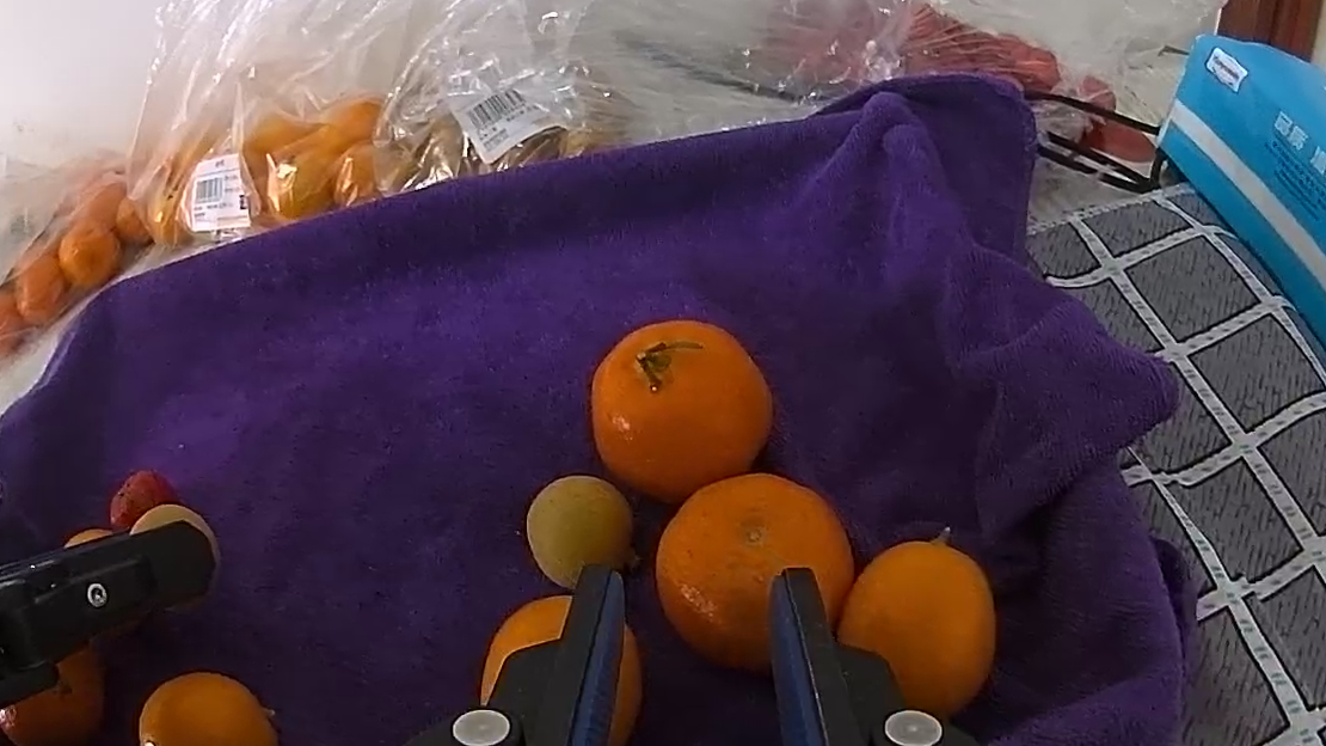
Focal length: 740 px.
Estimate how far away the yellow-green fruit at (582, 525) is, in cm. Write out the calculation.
True span ≈ 2.4 cm
Edge pixels: (529, 546), (629, 508)
Apparent span = √((629 - 529)² + (546 - 508)²) = 107 px
Distance = focal length · true span / apparent span = 740 · 2.4 / 107 = 16.6 cm
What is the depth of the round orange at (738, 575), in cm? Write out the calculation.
True span ≈ 3.9 cm
Edge pixels: (672, 626), (829, 506)
Apparent span = √((829 - 672)² + (626 - 506)²) = 198 px
Distance = focal length · true span / apparent span = 740 · 3.9 / 198 = 14.6 cm
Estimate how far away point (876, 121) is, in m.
0.23
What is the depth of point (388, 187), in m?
0.29
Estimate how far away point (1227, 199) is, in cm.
21.0
